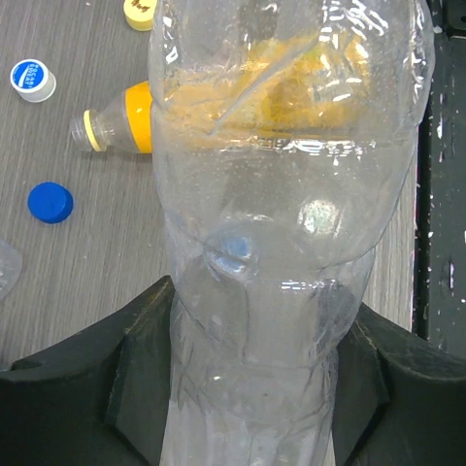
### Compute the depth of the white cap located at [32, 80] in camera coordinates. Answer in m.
0.326

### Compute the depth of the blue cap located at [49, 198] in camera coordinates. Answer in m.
0.312

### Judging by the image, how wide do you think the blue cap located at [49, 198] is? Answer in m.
0.032

